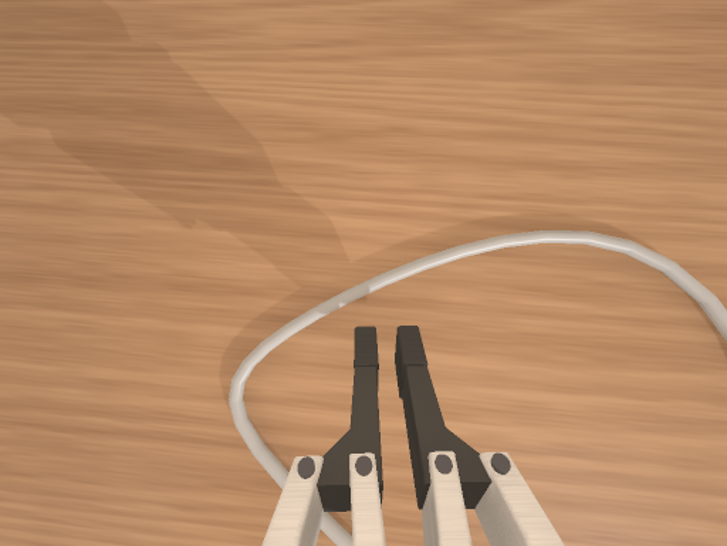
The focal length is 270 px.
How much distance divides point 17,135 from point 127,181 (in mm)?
78

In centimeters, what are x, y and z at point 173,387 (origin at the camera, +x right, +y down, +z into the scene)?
(-10.3, 6.2, 14.7)

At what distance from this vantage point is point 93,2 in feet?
0.564

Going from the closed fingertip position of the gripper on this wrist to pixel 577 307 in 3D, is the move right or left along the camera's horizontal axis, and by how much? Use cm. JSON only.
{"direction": "right", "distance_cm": 10.1}

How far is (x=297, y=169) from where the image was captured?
6.11 inches

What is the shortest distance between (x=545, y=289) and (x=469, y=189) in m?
0.066

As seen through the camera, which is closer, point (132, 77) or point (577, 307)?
point (577, 307)

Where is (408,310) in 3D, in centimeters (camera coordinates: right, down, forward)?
(2.4, 2.0, 14.5)

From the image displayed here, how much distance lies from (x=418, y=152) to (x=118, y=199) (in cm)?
17.5

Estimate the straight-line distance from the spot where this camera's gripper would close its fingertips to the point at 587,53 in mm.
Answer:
196

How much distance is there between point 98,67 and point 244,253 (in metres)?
0.151

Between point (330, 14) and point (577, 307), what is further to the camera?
point (330, 14)

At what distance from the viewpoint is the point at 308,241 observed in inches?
5.94

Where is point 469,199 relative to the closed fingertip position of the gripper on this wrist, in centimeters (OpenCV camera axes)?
(4.8, -7.2, 2.7)

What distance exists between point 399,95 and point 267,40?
87mm

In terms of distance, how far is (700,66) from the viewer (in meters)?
0.149

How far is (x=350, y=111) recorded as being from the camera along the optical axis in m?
0.157

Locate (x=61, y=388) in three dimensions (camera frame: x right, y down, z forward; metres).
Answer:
(-0.167, 0.064, 0.150)

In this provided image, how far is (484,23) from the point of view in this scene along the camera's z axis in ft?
0.517

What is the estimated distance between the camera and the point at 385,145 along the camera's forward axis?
154mm

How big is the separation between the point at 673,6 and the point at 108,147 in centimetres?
33.5

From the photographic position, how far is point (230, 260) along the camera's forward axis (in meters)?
0.152

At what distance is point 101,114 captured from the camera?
16.4 cm
